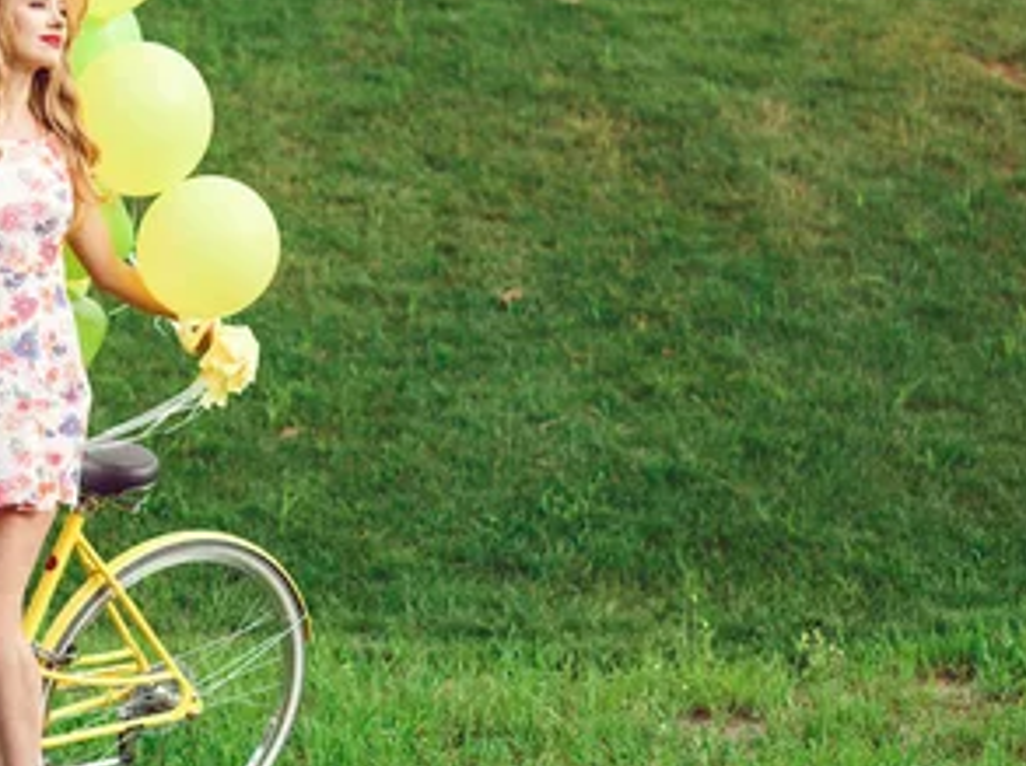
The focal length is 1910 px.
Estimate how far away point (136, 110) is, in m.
4.016
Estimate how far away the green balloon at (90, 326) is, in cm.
436.9
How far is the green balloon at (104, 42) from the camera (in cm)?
427.7
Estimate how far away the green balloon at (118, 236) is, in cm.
429.7
